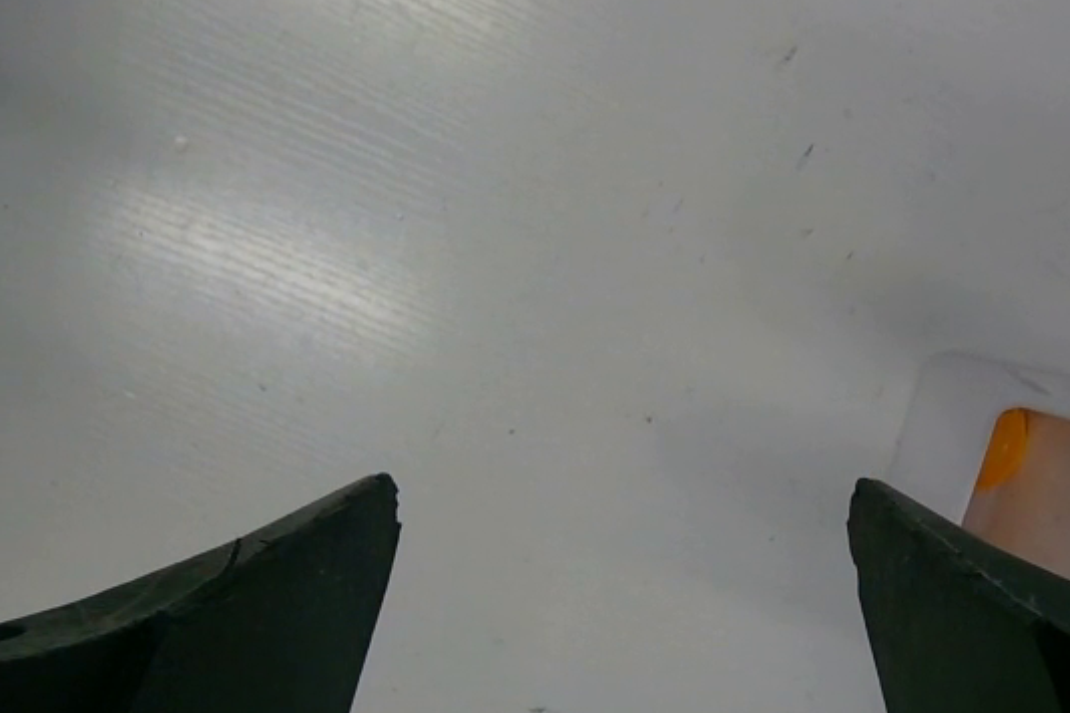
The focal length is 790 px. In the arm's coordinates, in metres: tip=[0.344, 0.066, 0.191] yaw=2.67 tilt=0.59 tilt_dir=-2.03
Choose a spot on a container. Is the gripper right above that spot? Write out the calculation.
Container: pixel (956, 422)
Going straight down, the gripper lands at: (643, 320)
Offset right in the image ≈ 0.114 m
Offset up in the image ≈ -0.028 m
Image right, in the arm's axes = (cos(yaw), sin(yaw)) = (cos(2.67), sin(2.67)) = (-0.891, 0.454)
Image up, in the arm's axes = (-sin(yaw), cos(yaw)) = (-0.454, -0.891)
Move = offset right × image right + offset up × image up = 0.114 × (-0.891, 0.454) + (-0.028) × (-0.454, -0.891) = (-0.089, 0.077) m
Goal = tip + move = (0.344, 0.066) + (-0.089, 0.077) = (0.255, 0.143) m
Distance to move = √((-0.089)² + 0.077²) = 0.118 m
Lined up (within 0.02 m)? 0.118 ≥ 0.02, so no
